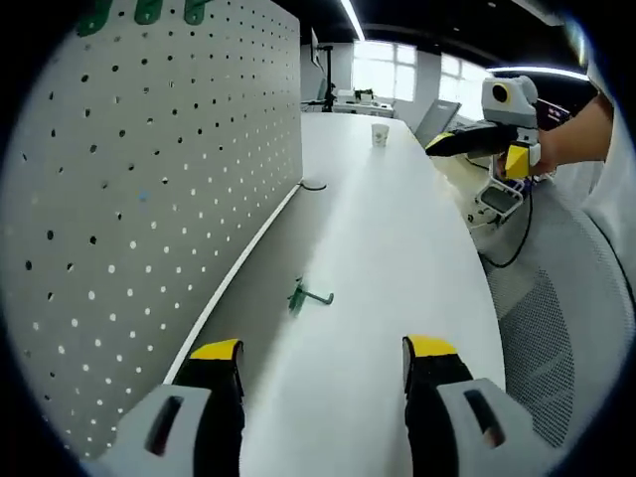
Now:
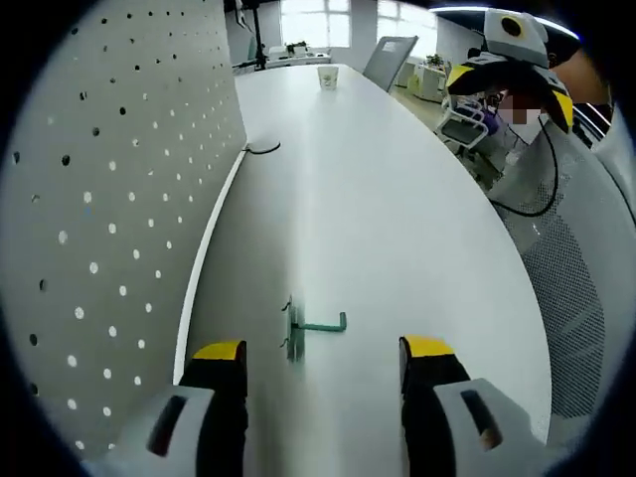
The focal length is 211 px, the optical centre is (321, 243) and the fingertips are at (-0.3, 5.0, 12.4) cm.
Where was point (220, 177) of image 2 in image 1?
[270, 201]
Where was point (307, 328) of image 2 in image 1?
[307, 294]
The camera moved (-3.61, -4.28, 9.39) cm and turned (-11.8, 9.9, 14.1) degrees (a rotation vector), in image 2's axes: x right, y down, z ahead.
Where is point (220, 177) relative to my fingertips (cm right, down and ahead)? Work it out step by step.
Same point in image 1: (270, 201)
Lens distortion: too large to triangulate
Depth by eye ≈ 22.2 cm
Right of the camera ≈ -12.1 cm
Down from the camera ≈ -7.8 cm
From the fingertips = (right, down, depth) - fingertips = (-12.1, -7.8, 22.2) - (-0.3, 5.0, 12.4) = (-11.8, -12.8, 9.8) cm
Would the fingertips close on that exact spot? no
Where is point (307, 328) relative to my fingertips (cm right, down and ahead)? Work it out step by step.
Same point in image 1: (307, 294)
Lens distortion: small
With the camera's turn undone = (307, 294) rotated by (11.8, -9.9, -14.1) degrees = (278, 257)
Parallax in y = 257 - 328 = -71 px
Pixels from centre = 257 - 243 = 14 px
Depth = (focal length * move down - pixels from centre * move ahead) / parallax = (211 * (-4.28) - 14 * 9.39) / (-71) = (-903.08 - 131.46) / (-71) = -1034.54 / (-71) = 14.6 cm
Right of the camera ≈ -1.0 cm
Down from the camera ≈ 6.2 cm
From the fingertips = (right, down, depth) - fingertips = (-1.0, 6.2, 14.6) - (-0.3, 5.0, 12.4) = (-0.7, 1.2, 2.2) cm
Would the fingertips close on that exact spot? no
